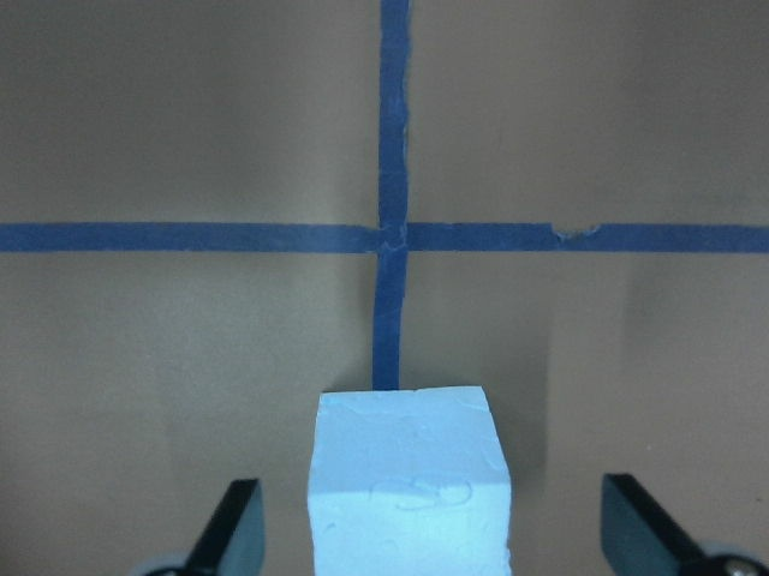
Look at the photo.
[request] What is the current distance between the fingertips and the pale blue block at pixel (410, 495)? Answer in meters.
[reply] 0.008 meters
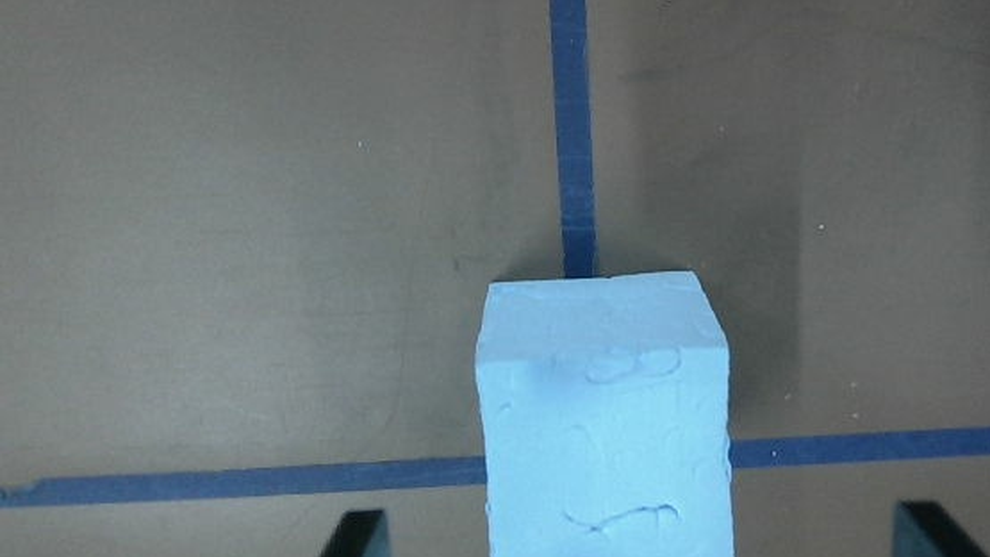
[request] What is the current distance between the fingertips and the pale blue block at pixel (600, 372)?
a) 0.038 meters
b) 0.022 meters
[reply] a
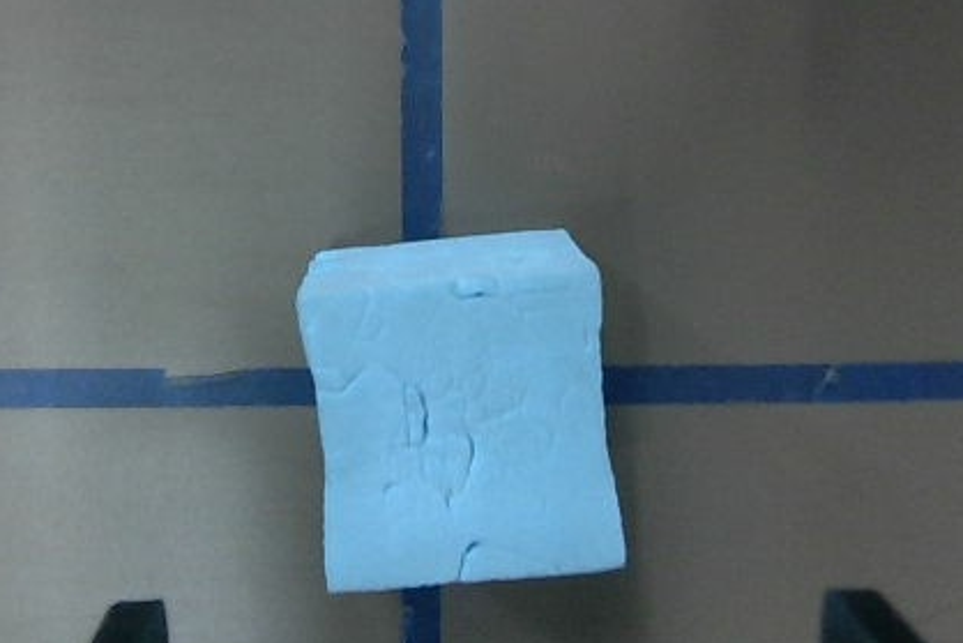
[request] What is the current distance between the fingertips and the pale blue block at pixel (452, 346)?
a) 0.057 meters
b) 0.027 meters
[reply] a
